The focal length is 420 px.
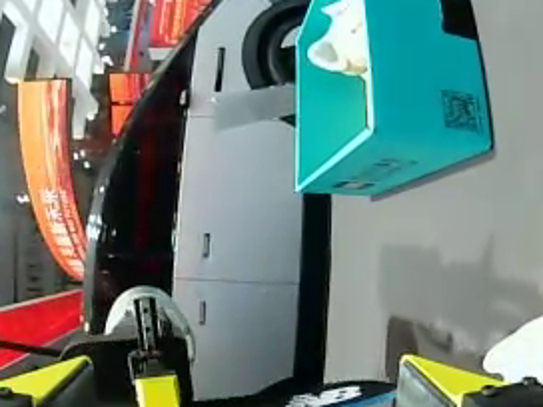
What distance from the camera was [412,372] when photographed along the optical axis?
0.103 meters

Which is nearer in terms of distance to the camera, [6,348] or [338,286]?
[338,286]

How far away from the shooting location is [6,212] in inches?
238.22

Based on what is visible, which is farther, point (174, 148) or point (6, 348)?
point (6, 348)

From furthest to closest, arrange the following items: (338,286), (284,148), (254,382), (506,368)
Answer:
(284,148) → (254,382) → (338,286) → (506,368)

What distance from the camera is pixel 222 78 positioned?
2.767m

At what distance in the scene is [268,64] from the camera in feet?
9.265

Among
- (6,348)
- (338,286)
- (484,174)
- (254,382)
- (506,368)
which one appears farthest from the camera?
(6,348)

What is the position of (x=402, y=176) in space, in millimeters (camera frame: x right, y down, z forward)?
(178, -37, 559)

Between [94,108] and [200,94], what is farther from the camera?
[94,108]

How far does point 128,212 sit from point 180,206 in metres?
0.363

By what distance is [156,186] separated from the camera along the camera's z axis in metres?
2.694

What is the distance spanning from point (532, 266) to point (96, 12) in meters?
8.053

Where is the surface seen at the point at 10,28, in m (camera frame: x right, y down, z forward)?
(-4.316, -2.985, 5.695)

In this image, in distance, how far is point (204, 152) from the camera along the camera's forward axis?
2.680 meters

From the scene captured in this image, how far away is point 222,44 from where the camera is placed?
110.51 inches

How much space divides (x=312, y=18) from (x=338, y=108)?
0.174 meters

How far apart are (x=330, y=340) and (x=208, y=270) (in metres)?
1.724

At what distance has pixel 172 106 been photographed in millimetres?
2726

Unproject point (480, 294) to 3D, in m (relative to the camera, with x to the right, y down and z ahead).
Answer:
(0.224, 0.095, 0.406)

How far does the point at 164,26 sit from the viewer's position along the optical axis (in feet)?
21.795

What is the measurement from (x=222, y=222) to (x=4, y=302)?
18.288 feet

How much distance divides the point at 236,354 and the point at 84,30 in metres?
6.560
